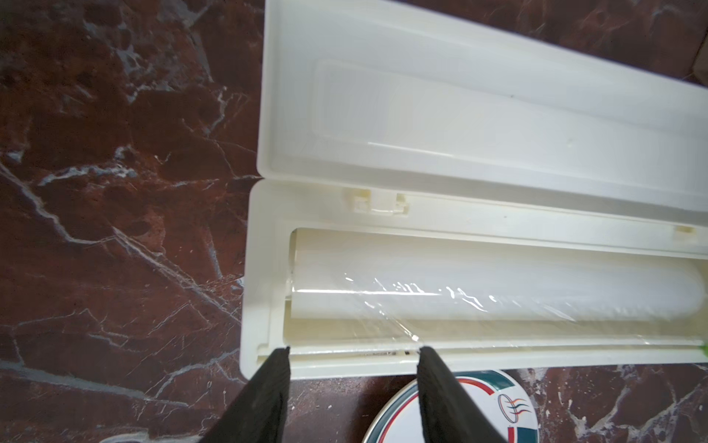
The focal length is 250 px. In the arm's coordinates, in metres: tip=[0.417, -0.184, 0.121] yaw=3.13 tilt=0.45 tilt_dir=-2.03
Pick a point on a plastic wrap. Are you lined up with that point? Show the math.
Plastic wrap: at (382, 291)
Going straight down, the gripper lands at: (338, 317)
Error right in the picture ≈ 0.025 m
Error up in the picture ≈ 0.011 m
Picture right, in the arm's axes = (cos(yaw), sin(yaw)) = (cos(3.13), sin(3.13)) = (-1.000, 0.012)
Picture up, in the arm's axes = (-sin(yaw), cos(yaw)) = (-0.012, -1.000)
Move = error right × picture right + error up × picture up = 0.025 × (-1.000, 0.012) + 0.011 × (-0.012, -1.000) = (-0.025, -0.011) m
Goal = tip + move = (0.417, -0.184) + (-0.025, -0.011) = (0.392, -0.195) m
Distance to move = √((-0.025)² + (-0.011)²) = 0.027 m
Lined up (within 0.02 m)? 0.027 ≥ 0.02, so no
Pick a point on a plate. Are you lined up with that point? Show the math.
Plate: at (495, 391)
Going straight down, the gripper lands at: (338, 317)
Error right in the picture ≈ 0.157 m
Error up in the picture ≈ -0.108 m
Picture right, in the arm's axes = (cos(yaw), sin(yaw)) = (cos(3.13), sin(3.13)) = (-1.000, 0.012)
Picture up, in the arm's axes = (-sin(yaw), cos(yaw)) = (-0.012, -1.000)
Move = error right × picture right + error up × picture up = 0.157 × (-1.000, 0.012) + (-0.108) × (-0.012, -1.000) = (-0.156, 0.110) m
Goal = tip + move = (0.417, -0.184) + (-0.156, 0.110) = (0.261, -0.074) m
Distance to move = √((-0.156)² + 0.110²) = 0.191 m
Lined up (within 0.02 m)? 0.191 ≥ 0.02, so no
